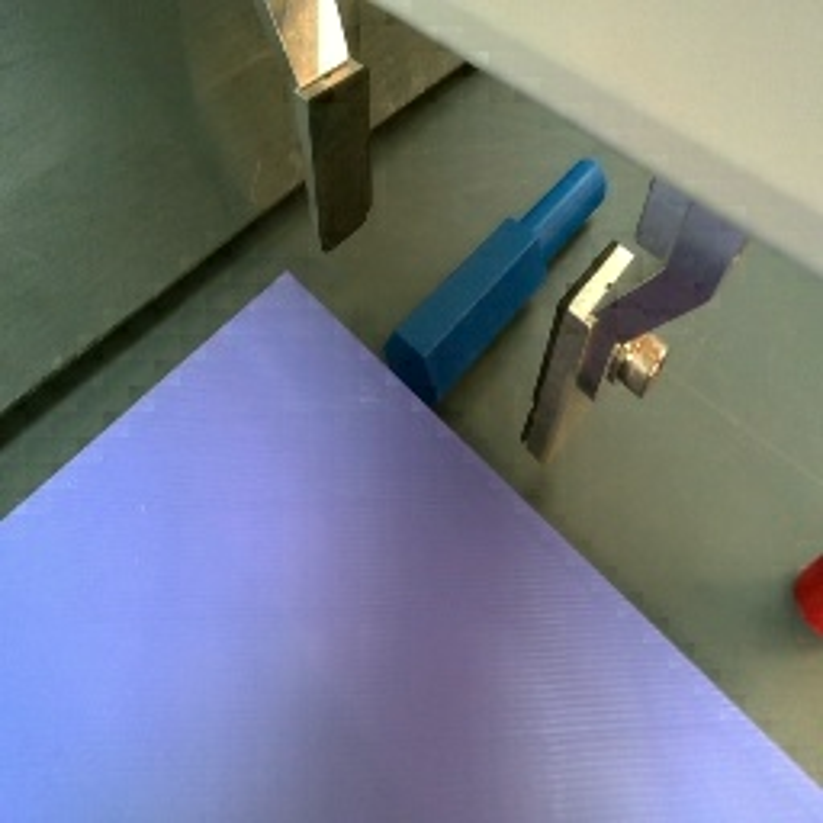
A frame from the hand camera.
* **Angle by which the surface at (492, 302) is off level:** 63 deg
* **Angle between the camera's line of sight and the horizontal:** 53 deg
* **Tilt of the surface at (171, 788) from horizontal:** 0 deg
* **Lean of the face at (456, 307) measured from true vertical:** 88 deg
